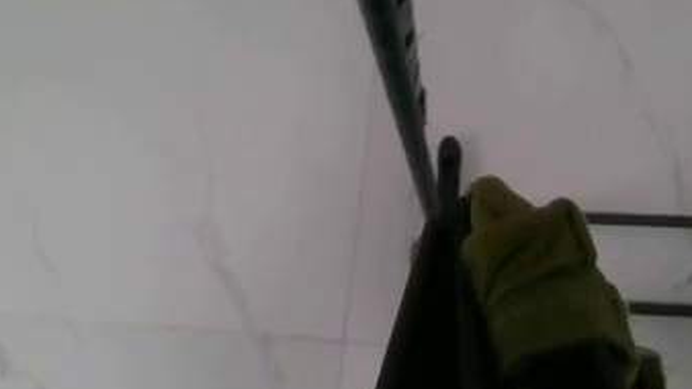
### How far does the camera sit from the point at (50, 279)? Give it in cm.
about 121.0 cm

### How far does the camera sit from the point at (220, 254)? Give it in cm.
about 116.7 cm

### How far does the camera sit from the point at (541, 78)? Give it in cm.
about 116.7 cm

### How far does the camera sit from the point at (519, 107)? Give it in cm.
about 115.5 cm

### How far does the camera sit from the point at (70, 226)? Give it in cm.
about 123.9 cm

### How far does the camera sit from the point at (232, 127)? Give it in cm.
about 124.6 cm

